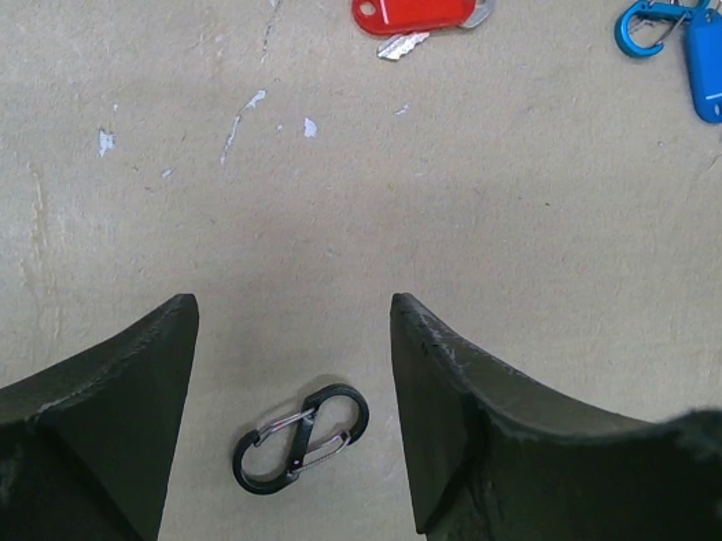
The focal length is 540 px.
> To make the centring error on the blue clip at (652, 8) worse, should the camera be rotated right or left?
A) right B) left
B
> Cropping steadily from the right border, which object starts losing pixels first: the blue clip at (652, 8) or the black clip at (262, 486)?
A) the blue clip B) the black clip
A
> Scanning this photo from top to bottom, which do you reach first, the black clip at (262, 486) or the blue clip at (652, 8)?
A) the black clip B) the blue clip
B
